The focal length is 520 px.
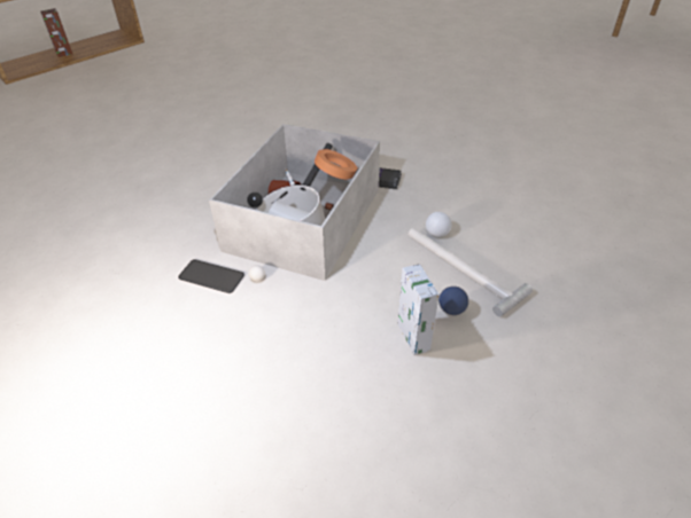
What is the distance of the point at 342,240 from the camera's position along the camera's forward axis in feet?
4.357

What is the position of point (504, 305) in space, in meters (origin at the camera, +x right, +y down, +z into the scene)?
(0.354, 0.102, 1.180)

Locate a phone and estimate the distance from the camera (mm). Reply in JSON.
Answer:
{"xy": [211, 276], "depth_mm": 1278}

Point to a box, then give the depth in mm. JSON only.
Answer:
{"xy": [417, 308], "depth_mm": 1024}

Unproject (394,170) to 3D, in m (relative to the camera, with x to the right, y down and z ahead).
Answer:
(0.147, -0.272, 1.579)

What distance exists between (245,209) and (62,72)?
161.0 cm

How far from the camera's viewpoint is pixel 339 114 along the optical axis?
1.903m

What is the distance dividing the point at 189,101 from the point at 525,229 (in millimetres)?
1356

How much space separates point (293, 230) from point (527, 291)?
0.557 meters

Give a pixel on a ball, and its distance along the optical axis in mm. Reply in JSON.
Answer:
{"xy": [453, 300], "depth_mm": 1148}

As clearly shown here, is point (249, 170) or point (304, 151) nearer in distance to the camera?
point (249, 170)

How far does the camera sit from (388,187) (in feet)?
5.086

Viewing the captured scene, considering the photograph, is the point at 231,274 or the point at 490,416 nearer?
the point at 490,416

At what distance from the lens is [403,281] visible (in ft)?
3.498

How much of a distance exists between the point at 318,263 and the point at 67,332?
598 mm

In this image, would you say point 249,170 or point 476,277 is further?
point 249,170

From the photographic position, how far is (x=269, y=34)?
98.96 inches

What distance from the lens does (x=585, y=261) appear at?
1317 mm

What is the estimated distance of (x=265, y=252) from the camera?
1.290m

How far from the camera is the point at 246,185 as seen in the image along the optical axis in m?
1.386
